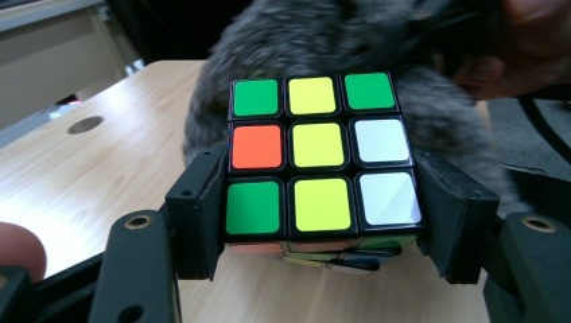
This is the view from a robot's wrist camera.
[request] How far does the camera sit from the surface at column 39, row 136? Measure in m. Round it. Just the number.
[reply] 0.42
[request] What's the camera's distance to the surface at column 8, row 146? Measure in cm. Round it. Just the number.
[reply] 41
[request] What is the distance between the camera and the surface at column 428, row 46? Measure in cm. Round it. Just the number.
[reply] 13
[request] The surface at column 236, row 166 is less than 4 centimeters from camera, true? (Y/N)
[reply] N
